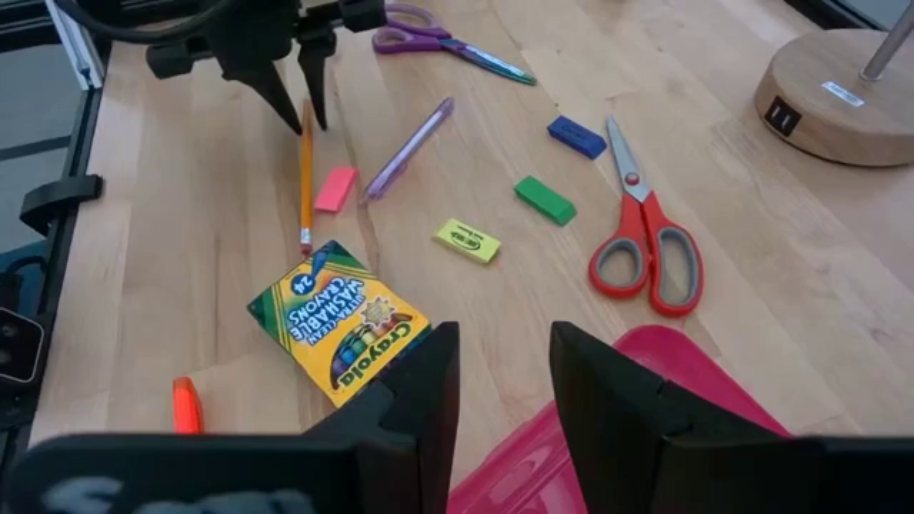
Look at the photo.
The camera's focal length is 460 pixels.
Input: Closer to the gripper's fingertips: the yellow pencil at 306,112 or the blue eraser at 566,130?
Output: the blue eraser
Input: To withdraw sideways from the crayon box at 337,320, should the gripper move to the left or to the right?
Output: right
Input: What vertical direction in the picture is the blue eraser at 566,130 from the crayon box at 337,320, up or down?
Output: up
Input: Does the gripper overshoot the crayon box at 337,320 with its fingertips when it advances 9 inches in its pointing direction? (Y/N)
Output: Y
